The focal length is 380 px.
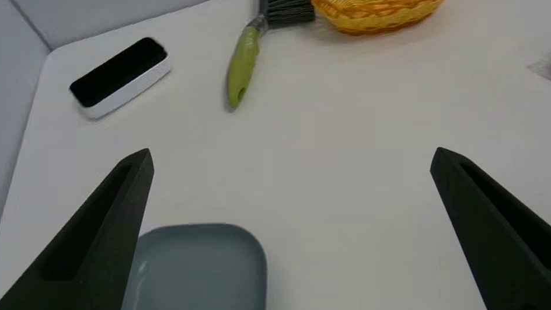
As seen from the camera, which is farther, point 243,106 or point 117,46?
point 117,46

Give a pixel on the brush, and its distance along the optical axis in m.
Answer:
(246, 61), 0.436 m

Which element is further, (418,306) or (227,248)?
(227,248)

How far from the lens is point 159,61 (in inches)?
18.28

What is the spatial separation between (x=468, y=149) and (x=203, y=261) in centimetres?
25.1

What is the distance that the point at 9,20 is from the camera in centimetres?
51.0

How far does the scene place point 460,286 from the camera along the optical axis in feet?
0.869

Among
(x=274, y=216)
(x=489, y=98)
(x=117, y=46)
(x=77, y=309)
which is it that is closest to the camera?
(x=77, y=309)

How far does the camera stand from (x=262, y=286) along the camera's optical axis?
0.933 feet

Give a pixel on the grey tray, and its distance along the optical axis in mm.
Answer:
(204, 288), 297 mm

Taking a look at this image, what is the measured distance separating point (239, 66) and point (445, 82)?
21.9 centimetres

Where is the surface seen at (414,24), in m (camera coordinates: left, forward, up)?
(-0.164, 0.456, 0.153)

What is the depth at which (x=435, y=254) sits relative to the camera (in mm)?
283

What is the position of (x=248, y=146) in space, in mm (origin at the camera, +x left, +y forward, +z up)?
(28, 385, 8)

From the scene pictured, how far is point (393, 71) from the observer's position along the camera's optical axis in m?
0.414

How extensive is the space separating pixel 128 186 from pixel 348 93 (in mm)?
337

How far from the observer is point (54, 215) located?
376 mm

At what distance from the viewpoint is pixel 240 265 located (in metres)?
0.303

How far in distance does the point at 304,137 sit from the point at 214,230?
13.1 cm
